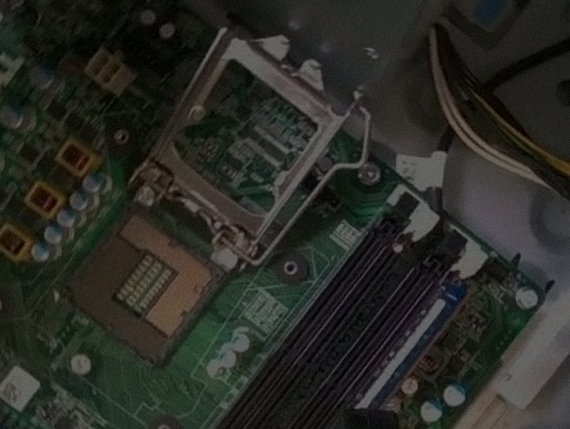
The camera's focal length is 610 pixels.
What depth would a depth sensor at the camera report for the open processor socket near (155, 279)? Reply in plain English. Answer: Its depth is about 21.9cm.
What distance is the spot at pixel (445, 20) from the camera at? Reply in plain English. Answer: About 22.5cm from the camera.
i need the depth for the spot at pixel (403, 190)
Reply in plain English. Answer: Maybe 21.6cm.
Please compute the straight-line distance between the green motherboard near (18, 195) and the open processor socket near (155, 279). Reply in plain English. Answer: Somewhere around 5.7cm.
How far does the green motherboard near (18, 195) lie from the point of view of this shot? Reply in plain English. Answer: Its depth is about 22.2cm.
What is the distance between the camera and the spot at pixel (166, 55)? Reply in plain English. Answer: Roughly 21.9cm.
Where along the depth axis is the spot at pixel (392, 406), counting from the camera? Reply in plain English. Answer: 20.2cm.
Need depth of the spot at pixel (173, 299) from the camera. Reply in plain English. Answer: 21.7cm from the camera.
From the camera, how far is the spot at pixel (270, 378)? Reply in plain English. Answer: Estimated at 21.1cm.
